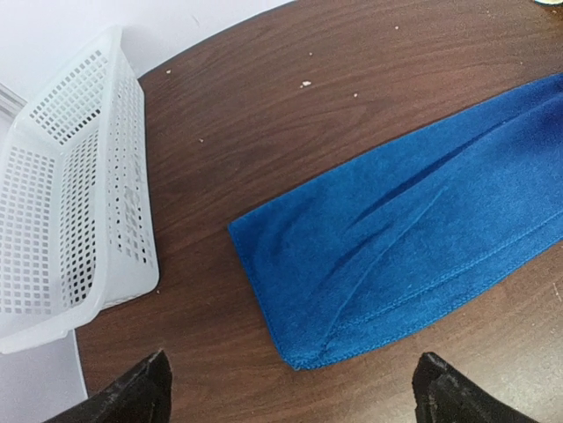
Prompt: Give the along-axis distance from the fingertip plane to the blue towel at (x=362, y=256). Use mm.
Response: 128 millimetres

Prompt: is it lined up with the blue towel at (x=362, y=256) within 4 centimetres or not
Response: no

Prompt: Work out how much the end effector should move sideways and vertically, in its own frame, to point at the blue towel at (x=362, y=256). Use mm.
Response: right 54 millimetres; down 29 millimetres

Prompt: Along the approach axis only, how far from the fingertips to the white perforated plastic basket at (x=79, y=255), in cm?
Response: 19.4 centimetres

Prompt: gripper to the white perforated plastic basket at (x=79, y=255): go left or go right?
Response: left

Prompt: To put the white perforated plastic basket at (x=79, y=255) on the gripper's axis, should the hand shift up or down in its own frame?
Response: down

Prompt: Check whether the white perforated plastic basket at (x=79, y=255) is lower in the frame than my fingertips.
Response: no

